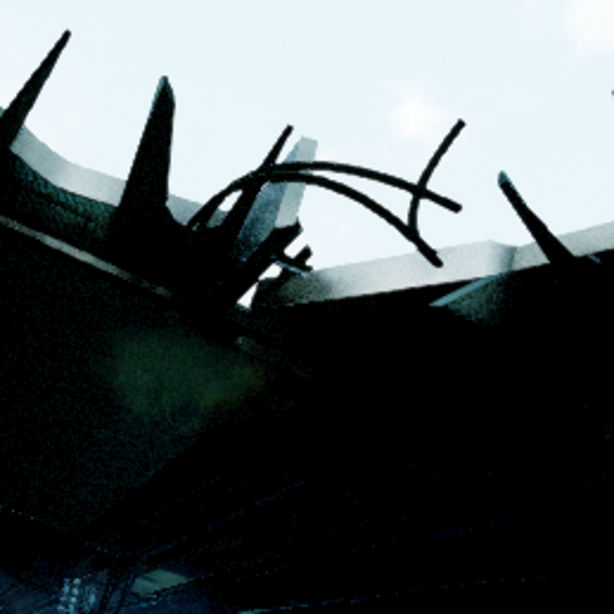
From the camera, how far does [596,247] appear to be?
203 cm

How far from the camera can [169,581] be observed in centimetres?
578

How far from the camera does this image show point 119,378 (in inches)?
111

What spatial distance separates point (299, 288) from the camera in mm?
2391

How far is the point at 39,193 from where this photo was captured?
2414 millimetres

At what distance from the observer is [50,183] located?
2363 mm

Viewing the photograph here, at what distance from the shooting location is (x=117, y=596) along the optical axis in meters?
7.06

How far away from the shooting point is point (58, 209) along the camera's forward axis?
2.46 metres

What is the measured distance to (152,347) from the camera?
101 inches

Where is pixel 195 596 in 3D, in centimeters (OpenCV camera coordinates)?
(-130, 339, 844)
